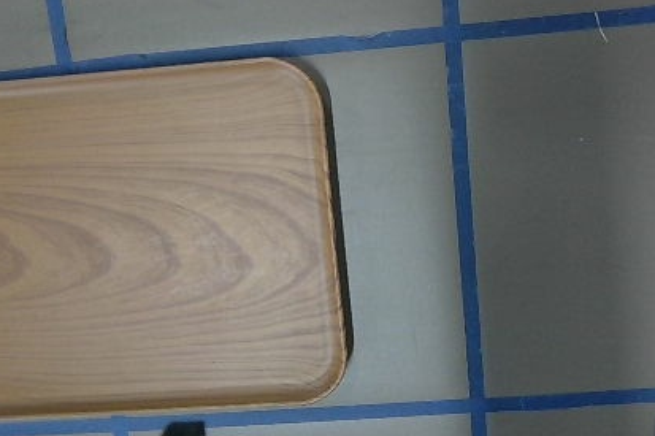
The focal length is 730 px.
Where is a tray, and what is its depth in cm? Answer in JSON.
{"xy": [95, 241], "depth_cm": 47.9}
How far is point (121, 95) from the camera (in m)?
0.462
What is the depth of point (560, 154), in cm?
45.1
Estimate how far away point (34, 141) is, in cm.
47.1
